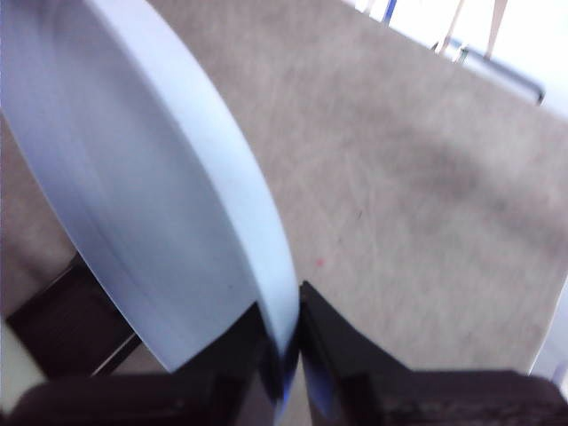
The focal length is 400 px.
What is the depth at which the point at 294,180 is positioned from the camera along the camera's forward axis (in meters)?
0.533

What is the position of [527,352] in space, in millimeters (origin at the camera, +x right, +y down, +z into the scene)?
(262, 154, 448)

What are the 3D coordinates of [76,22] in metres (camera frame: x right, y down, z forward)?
(-0.072, -0.065, 0.136)

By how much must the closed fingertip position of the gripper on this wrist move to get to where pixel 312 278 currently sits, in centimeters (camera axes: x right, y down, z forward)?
(2.5, 4.6, 34.5)

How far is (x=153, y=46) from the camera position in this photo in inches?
3.14

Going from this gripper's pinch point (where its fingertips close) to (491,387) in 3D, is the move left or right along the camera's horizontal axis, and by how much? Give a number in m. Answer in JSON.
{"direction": "right", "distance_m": 0.026}

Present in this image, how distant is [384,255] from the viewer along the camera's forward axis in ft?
1.611

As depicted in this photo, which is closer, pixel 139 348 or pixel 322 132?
pixel 139 348

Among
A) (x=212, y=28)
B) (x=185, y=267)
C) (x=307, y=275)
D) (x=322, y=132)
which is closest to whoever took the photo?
(x=185, y=267)

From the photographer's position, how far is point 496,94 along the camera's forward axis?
2.143 feet

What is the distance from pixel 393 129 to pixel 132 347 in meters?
0.445

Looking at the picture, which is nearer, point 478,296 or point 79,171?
point 79,171

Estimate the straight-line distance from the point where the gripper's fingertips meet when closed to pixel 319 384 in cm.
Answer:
3.7

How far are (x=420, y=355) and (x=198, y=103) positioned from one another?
0.427 meters

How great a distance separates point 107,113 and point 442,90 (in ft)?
1.984

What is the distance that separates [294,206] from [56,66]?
37.2cm

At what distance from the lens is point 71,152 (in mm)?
183

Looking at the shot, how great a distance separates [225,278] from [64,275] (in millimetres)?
348

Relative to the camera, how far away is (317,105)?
60.3 cm

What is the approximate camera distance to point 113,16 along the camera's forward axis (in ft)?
0.255

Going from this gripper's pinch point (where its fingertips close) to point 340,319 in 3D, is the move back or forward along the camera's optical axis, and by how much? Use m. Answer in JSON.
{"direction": "back", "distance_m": 0.023}

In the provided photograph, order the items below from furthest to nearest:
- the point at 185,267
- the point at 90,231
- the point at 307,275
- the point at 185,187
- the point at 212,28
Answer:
the point at 212,28
the point at 307,275
the point at 90,231
the point at 185,267
the point at 185,187

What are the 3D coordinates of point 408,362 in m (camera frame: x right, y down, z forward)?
(0.126, 0.159, 0.432)

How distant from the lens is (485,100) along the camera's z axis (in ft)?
2.110

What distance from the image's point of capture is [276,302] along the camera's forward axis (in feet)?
0.307

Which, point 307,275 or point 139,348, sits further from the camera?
point 307,275
